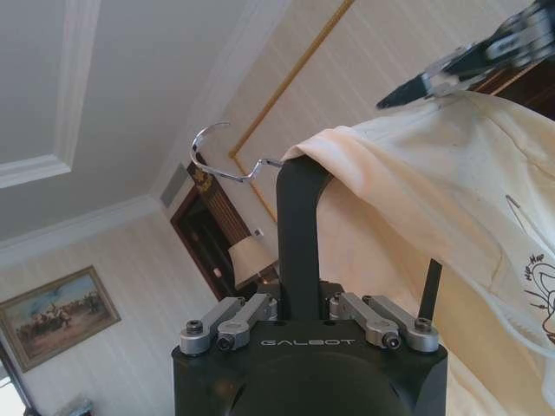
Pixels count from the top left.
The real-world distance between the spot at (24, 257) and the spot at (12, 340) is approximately 2.4 feet.
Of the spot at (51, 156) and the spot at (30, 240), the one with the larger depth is the spot at (30, 240).
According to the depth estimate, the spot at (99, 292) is 10.8 feet from the camera.
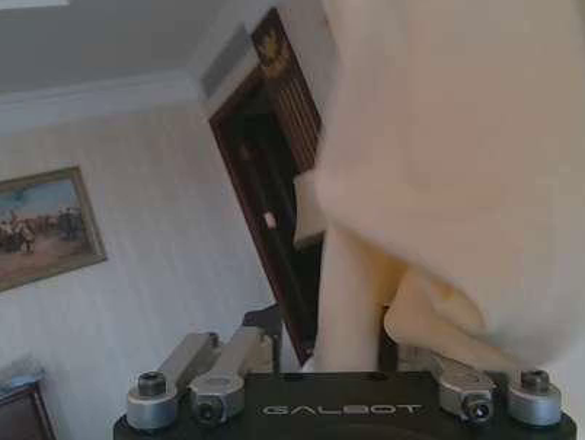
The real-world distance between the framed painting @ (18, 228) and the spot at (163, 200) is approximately 2.9 feet.
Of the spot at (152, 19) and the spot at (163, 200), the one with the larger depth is the spot at (163, 200).
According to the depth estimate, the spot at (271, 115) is 12.7 feet from the camera.
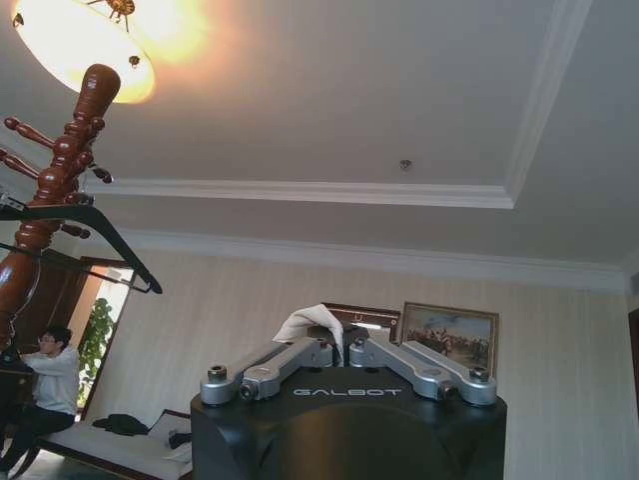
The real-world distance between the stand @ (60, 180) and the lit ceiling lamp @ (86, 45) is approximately 3.3 feet.
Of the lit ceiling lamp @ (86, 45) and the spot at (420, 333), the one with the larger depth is the spot at (420, 333).
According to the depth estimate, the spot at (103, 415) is 13.3 feet from the camera.
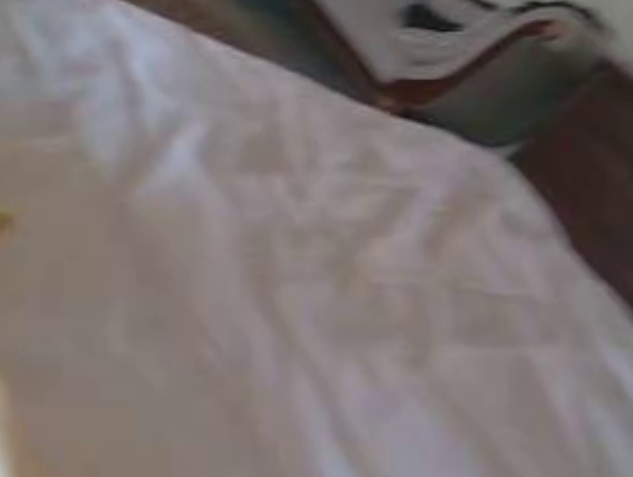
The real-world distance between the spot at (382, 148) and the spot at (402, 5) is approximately 9.4 feet.
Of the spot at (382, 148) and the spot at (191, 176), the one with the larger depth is the spot at (382, 148).
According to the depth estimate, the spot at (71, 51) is 2.7 feet from the camera.
